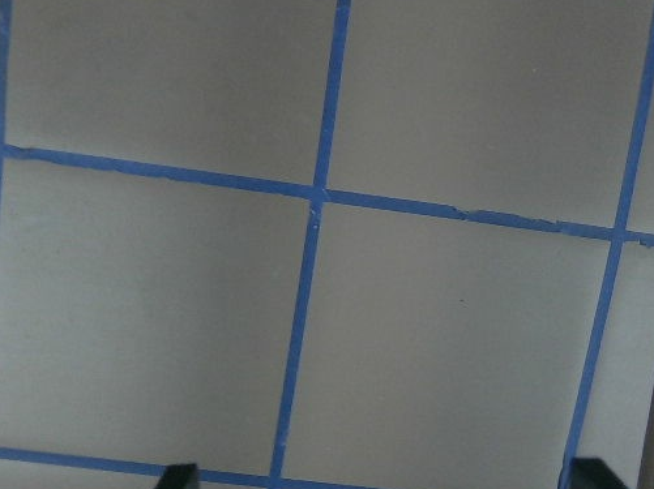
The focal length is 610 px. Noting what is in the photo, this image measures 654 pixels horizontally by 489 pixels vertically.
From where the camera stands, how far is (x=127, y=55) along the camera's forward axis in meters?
0.445

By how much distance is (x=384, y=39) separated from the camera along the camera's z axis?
1.476ft

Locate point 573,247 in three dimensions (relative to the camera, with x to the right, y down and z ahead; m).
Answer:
(0.194, 0.002, 0.476)

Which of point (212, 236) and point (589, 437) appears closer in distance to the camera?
point (212, 236)

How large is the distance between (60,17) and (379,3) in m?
0.229

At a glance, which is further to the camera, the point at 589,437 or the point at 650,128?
the point at 589,437

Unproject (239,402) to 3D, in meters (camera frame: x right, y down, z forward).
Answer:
(-0.070, 0.127, 0.485)

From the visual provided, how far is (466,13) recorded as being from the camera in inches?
17.68

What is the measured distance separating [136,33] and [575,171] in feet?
1.128

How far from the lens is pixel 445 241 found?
472 mm

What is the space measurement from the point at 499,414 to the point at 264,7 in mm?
366

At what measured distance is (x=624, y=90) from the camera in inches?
18.14

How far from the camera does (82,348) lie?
47.5cm

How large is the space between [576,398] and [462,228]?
0.172 metres

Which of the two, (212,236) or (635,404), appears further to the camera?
(635,404)

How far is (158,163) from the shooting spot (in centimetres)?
45.7

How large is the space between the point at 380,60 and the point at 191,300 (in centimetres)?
23.2

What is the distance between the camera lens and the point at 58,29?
0.441 metres

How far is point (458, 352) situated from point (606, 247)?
14.3 cm

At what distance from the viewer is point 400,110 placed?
457mm

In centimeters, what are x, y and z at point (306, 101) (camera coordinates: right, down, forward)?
(-1.5, -10.7, 45.4)
